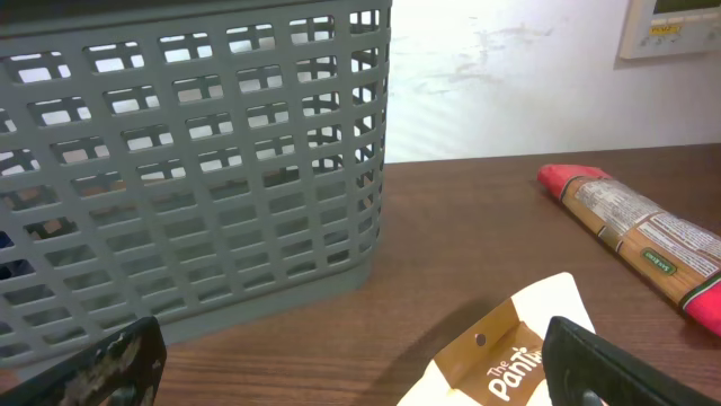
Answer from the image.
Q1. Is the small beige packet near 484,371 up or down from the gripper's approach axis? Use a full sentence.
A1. In the end effector's frame, pointing straight at the small beige packet near 484,371 requires the gripper to move down.

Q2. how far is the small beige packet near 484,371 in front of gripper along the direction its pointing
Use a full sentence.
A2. The remaining forward travel before the fingers are even with the small beige packet near 484,371 is 8.6 centimetres.

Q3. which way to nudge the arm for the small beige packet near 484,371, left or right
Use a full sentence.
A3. Relative to the end effector, the small beige packet near 484,371 falls on the right.

